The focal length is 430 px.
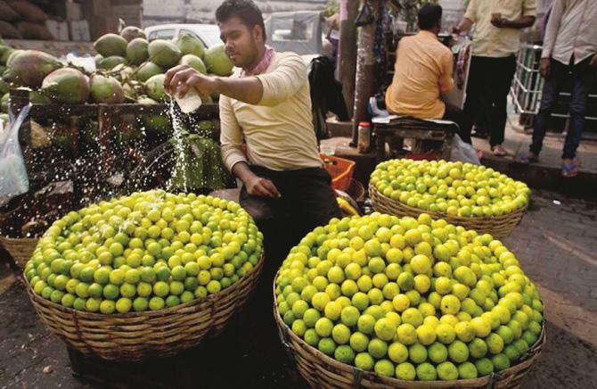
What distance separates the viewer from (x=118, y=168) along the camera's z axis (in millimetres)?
3330

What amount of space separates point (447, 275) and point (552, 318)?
1.76 metres

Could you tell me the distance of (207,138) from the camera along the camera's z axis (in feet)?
12.0

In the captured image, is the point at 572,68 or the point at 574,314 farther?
the point at 572,68

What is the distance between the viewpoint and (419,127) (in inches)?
191

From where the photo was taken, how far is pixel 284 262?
2.09 m

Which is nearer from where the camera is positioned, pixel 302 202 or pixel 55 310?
pixel 55 310

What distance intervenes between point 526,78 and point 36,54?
7.55 metres

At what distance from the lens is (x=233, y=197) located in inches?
133

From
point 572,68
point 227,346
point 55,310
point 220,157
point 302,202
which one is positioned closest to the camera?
point 55,310

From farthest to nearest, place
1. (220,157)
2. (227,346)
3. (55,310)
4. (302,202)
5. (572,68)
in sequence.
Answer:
1. (572,68)
2. (220,157)
3. (302,202)
4. (227,346)
5. (55,310)

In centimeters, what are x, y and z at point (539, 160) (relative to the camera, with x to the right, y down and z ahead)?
(318, -45, 563)

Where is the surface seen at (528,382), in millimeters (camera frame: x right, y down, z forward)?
(1288, 1049, 2385)

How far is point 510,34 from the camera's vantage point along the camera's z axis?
529 cm

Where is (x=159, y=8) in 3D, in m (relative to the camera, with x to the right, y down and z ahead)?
(-7.52, -10.08, 23.12)

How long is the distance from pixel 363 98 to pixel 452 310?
174 inches

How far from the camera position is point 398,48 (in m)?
5.03

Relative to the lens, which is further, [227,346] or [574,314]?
[574,314]

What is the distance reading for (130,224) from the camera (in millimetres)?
2154

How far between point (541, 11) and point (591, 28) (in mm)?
5177

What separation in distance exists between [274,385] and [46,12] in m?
6.36

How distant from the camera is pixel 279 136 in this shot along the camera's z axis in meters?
3.01

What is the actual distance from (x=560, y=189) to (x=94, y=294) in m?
5.57
